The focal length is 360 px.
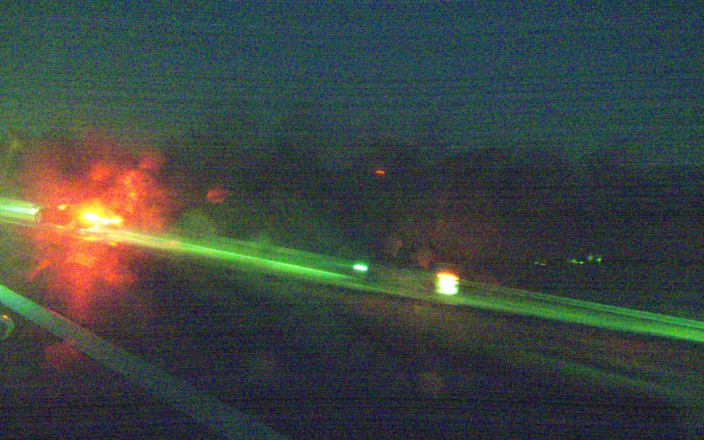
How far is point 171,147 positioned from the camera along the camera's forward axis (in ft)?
151

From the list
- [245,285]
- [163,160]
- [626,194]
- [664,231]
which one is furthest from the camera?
[163,160]

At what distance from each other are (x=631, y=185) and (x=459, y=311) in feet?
66.1

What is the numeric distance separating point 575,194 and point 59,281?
26.7m

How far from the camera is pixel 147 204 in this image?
121ft

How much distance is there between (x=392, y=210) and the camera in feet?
88.7

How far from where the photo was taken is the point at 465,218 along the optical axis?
2814 cm

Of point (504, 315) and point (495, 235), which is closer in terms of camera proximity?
point (504, 315)

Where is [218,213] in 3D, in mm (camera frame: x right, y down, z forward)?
(-13869, -1619, 37223)

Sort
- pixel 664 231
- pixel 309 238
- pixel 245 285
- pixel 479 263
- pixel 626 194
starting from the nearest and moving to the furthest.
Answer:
pixel 245 285 → pixel 664 231 → pixel 626 194 → pixel 479 263 → pixel 309 238

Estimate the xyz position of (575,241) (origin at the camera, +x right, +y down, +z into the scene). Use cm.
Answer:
(1406, 71, 2288)

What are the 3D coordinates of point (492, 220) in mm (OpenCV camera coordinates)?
(10160, -654, 26484)

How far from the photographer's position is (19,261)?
24.0ft

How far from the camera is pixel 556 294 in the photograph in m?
18.4

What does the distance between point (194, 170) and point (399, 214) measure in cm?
2469

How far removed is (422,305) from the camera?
807 centimetres

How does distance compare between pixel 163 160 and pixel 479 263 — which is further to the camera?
pixel 163 160

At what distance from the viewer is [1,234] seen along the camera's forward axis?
1096cm

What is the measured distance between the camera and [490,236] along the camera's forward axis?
26.4 m

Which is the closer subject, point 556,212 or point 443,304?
point 443,304

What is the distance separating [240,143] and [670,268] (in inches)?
1389

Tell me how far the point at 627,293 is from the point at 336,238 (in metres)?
20.0

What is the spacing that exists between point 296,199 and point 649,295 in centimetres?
2688
